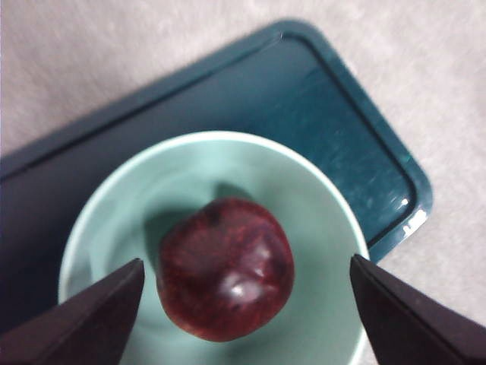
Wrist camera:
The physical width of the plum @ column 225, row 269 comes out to 6.1 centimetres.
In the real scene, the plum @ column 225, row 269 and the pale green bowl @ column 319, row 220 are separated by 5.4 centimetres, point to point.
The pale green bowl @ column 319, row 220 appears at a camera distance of 16.5 centimetres.
